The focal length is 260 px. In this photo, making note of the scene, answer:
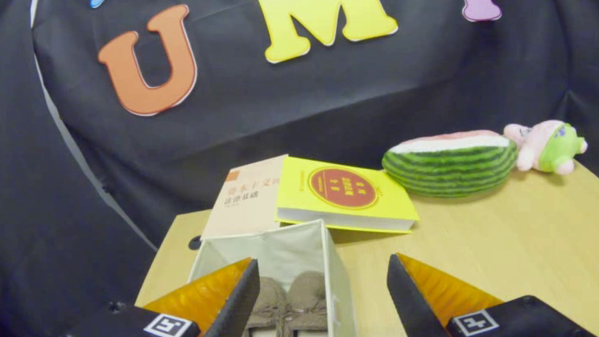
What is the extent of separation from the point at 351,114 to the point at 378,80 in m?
0.127

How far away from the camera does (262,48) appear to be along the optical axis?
0.584m

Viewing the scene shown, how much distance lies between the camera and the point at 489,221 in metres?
0.405

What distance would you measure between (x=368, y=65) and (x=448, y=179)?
1.245ft

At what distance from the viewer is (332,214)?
1.371ft

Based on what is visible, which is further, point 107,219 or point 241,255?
point 107,219

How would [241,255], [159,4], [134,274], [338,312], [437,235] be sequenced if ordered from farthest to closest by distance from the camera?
[134,274] > [159,4] > [437,235] > [241,255] > [338,312]

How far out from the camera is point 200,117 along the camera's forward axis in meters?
0.676

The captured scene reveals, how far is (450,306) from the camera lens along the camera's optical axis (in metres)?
0.079

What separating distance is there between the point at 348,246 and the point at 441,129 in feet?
1.569

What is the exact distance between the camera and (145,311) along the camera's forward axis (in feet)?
0.237

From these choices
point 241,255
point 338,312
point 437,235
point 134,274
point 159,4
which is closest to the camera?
point 338,312

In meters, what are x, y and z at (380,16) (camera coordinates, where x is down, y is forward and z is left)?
(-0.442, 0.525, -0.198)

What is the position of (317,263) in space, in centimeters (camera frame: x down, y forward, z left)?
(16.1, 35.9, -2.5)

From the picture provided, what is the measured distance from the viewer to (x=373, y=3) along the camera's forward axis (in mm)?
508

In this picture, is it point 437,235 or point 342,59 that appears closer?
point 437,235

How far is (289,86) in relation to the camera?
631 millimetres

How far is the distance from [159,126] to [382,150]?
0.663 m

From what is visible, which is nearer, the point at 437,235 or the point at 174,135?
the point at 437,235

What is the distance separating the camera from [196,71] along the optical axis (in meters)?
0.616

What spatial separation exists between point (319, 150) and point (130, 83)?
629 millimetres

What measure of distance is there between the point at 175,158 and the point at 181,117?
0.148 metres

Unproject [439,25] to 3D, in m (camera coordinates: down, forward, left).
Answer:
(-0.440, 0.515, -0.371)
